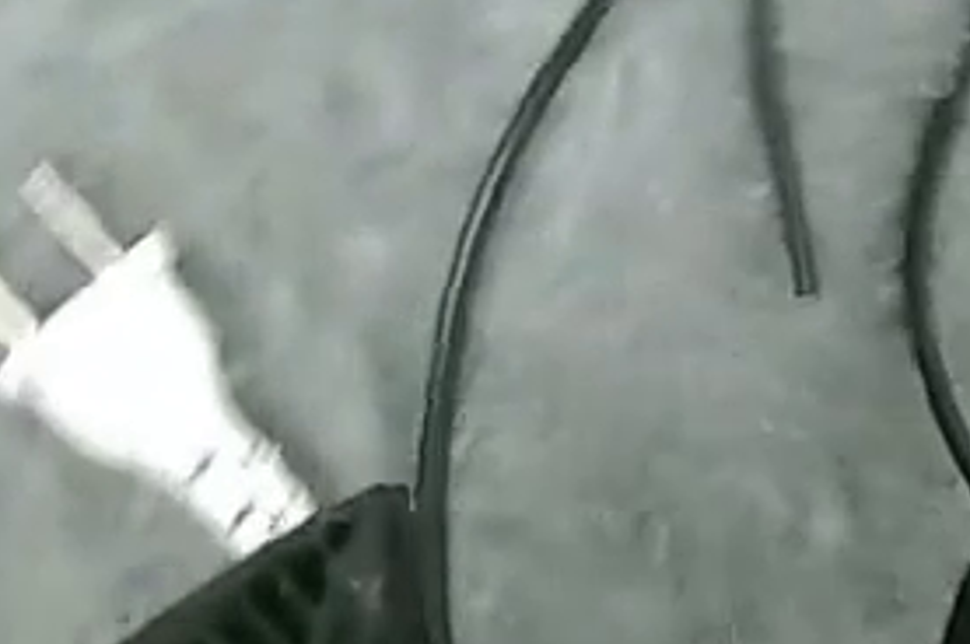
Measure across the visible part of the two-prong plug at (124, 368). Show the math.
True size: about 2.3 cm
Edges: (36, 417), (208, 323)
Size in the image = sqrt((208 - 36)^2 + (417 - 323)^2) = 196 px
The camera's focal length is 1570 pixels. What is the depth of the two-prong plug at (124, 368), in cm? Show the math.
Depth = focal length * true size / size in the image = 1570 * 2.3 / 196 = 18.4 cm
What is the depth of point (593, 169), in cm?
21.2
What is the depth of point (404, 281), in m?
0.204
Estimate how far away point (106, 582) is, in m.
0.193
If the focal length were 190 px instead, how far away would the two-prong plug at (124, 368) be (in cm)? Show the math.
Depth = focal length * true size / size in the image = 190 * 2.3 / 196 = 2.2 cm
